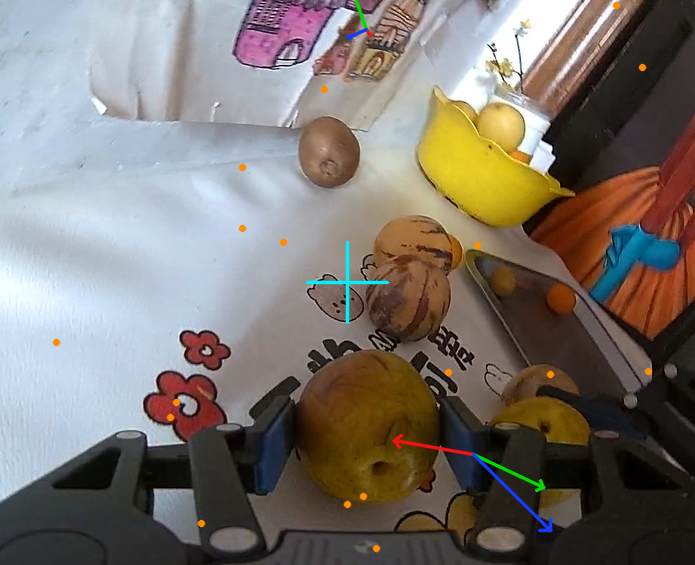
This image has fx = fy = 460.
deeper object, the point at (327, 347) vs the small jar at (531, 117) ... the small jar at (531, 117)
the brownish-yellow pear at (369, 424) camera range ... 133 millimeters
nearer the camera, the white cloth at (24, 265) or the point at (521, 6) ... the white cloth at (24, 265)
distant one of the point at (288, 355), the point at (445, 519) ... the point at (288, 355)
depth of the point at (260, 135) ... 316 millimeters
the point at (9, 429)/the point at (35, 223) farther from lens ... the point at (35, 223)
